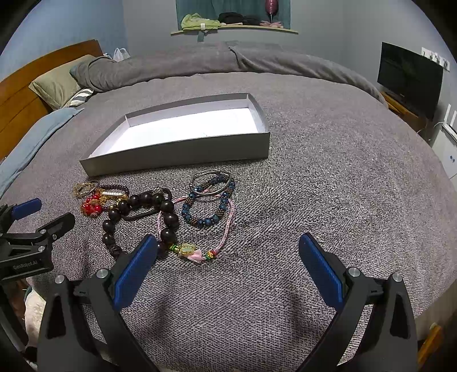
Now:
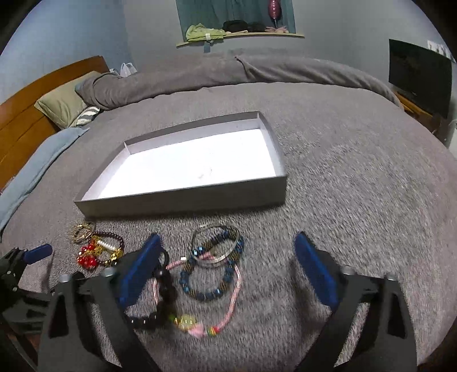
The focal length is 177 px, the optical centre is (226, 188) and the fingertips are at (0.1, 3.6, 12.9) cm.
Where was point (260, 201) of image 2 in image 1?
[248, 154]
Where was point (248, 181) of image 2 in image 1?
[236, 135]
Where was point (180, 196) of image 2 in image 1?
[181, 150]
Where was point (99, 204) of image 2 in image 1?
[105, 160]
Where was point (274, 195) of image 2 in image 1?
[259, 150]
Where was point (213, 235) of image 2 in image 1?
[209, 179]
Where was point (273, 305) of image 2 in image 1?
[261, 231]
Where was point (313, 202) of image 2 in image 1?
[291, 158]
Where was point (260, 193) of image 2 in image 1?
[249, 146]
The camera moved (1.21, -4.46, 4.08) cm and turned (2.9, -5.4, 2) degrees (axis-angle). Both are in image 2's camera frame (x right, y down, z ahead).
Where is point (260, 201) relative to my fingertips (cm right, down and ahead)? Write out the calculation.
Match in image 1: (248, 154)
Lens distortion: small
Corrected for the turn = (248, 154) rotated by (-2.9, 5.4, -2) degrees = (264, 162)
Parallax in y = 162 - 201 = -39 px
Pixels from centre = 162 - 188 = -26 px
Depth = (focal length × move down - pixels from centre × move ahead) / parallax = (177 × (-4.46) - (-26) × 4.08) / (-39) = (-789.42 - (-106.08)) / (-39) = -683.34 / (-39) = 17.5 cm
Right of the camera = (x - centre x) × depth / focal length = (260 - 226) × 17.5 / 177 = 3.4 cm
Down from the camera = (y - centre y) × depth / focal length = (201 - 188) × 17.5 / 177 = 1.3 cm
Offset = (right, down, depth) - fingertips = (3.4, 1.3, 17.5) - (0.1, 3.6, 12.9) = (3.3, -2.3, 4.6) cm
Is that point where the fingertips would close? no
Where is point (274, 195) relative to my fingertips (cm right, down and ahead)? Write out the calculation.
Match in image 1: (259, 150)
Lens distortion: small
Corrected for the turn = (259, 150) rotated by (-2.9, 5.4, -2) degrees = (275, 157)
Parallax in y = 157 - 195 = -38 px
Pixels from centre = 157 - 188 = -31 px
Depth = (focal length × move down - pixels from centre × move ahead) / parallax = (177 × (-4.46) - (-31) × 4.08) / (-38) = (-789.42 - (-126.48)) / (-38) = -662.94 / (-38) = 17.4 cm
Right of the camera = (x - centre x) × depth / focal length = (274 - 226) × 17.4 / 177 = 4.7 cm
Down from the camera = (y - centre y) × depth / focal length = (195 - 188) × 17.4 / 177 = 0.7 cm
Offset = (right, down, depth) - fingertips = (4.7, 0.7, 17.4) - (0.1, 3.6, 12.9) = (4.6, -2.9, 4.5) cm
Is that point where the fingertips would close? no
